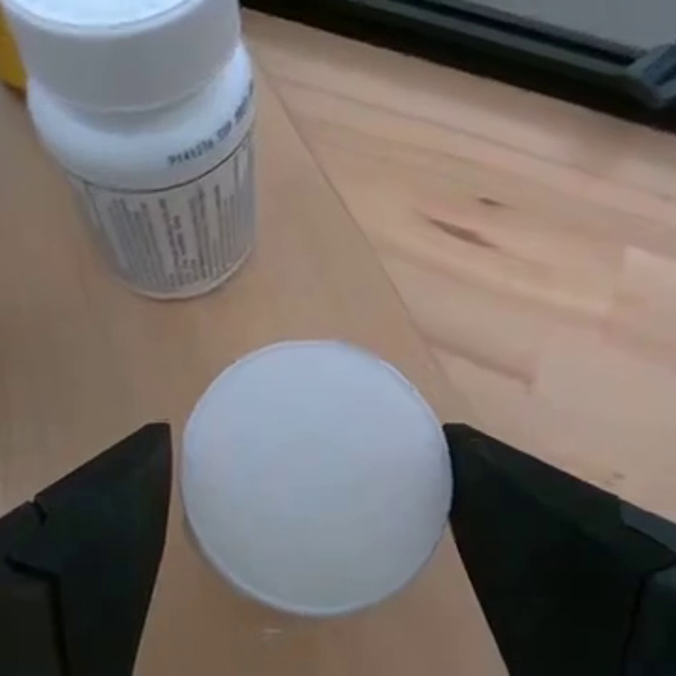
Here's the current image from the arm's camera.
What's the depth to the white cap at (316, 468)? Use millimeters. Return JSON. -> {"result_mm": 98}
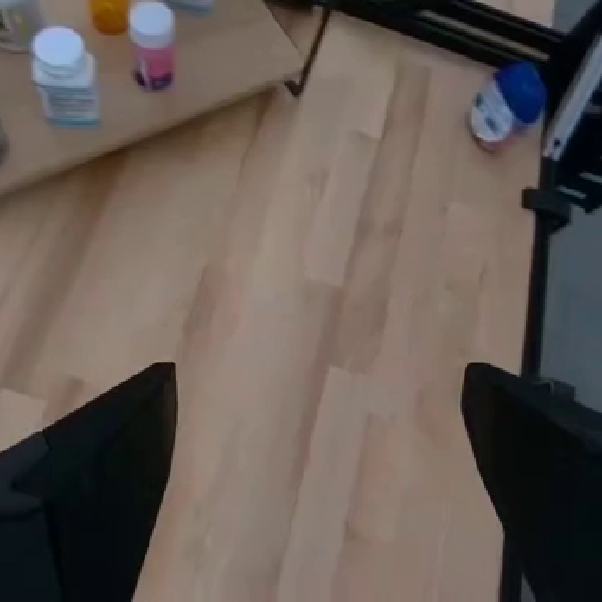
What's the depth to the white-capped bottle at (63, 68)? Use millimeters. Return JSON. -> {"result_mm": 447}
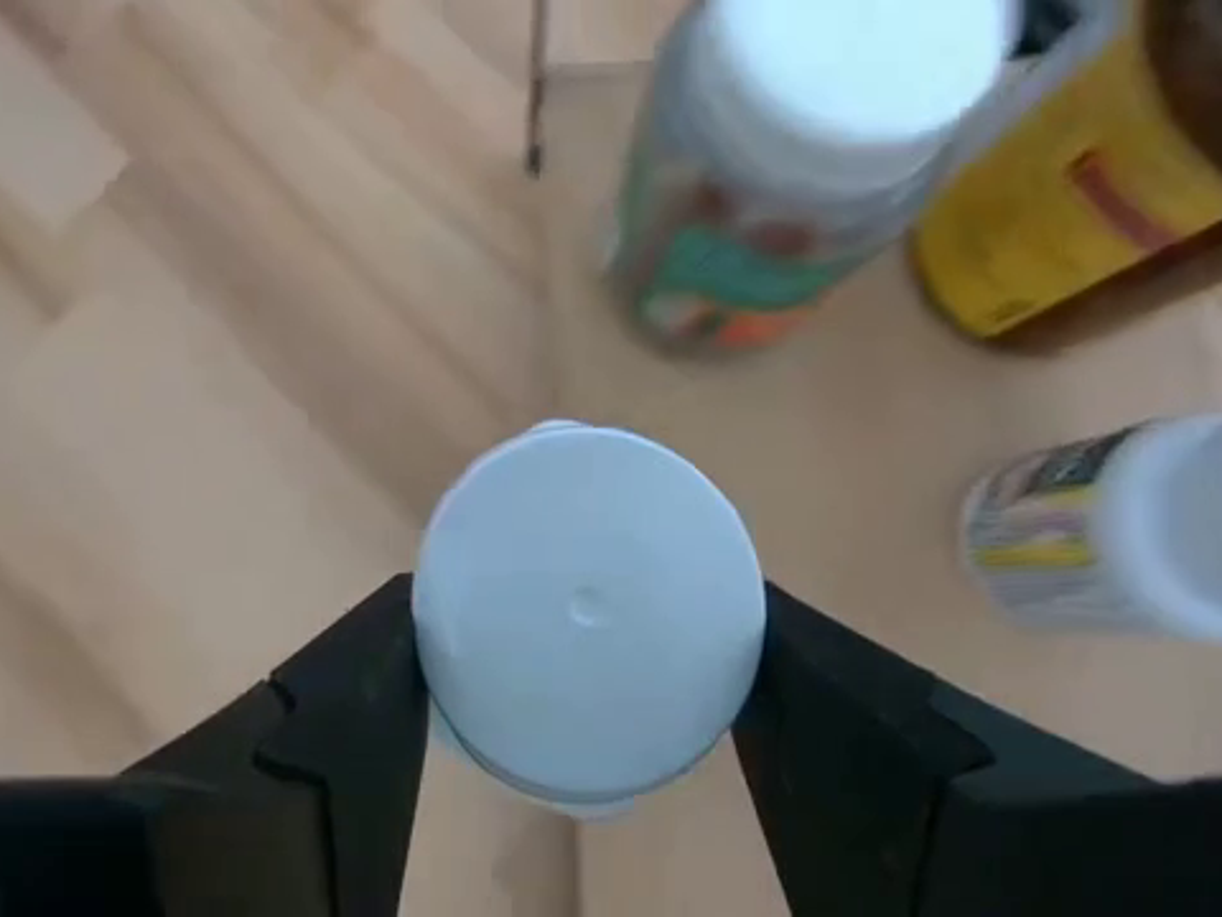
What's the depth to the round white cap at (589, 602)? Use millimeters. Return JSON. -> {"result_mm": 90}
